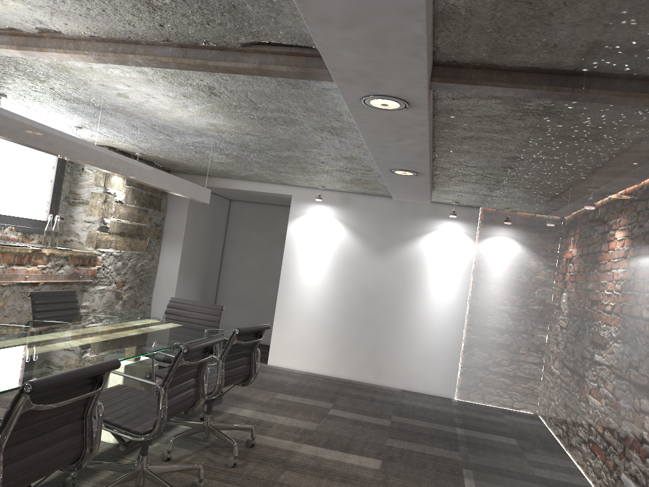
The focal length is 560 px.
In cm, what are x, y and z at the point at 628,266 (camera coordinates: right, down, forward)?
(67, 5, 124)

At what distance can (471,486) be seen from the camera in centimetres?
355

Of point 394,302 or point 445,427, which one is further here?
point 394,302

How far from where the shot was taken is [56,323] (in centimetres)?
339

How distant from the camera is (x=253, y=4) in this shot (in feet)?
6.37

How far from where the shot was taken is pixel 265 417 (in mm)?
4503

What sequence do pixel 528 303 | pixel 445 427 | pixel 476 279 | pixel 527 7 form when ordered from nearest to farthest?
1. pixel 527 7
2. pixel 528 303
3. pixel 445 427
4. pixel 476 279

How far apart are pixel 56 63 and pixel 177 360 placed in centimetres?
174

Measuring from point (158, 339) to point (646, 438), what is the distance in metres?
2.79

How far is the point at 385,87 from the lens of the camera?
7.20 ft

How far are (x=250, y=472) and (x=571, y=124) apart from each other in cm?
259

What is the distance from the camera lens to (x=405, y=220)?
6.44 meters

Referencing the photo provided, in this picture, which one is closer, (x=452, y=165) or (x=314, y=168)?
(x=452, y=165)

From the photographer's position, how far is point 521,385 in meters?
2.32

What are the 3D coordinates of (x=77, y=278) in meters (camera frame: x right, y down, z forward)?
(-2.36, 0.34, 5.38)

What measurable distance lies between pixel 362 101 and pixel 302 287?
4.38m

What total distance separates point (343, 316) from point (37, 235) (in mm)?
3299

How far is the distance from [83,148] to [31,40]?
1.77ft

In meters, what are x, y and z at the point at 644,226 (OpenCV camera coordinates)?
(0.67, -0.04, 1.18)

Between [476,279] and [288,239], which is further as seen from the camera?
[288,239]

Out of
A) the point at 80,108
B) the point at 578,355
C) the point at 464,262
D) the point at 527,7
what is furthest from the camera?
the point at 464,262

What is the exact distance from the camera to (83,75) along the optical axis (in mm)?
3160

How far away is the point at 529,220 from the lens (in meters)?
2.71
